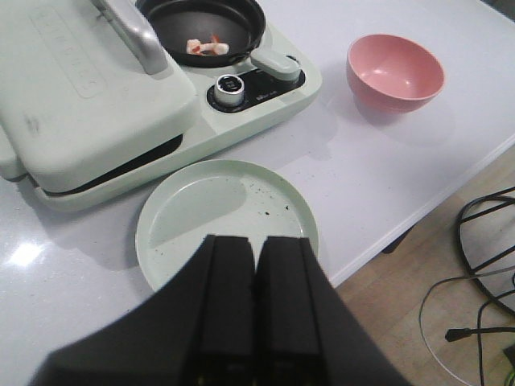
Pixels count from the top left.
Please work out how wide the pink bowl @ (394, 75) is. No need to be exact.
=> approx. 13 cm
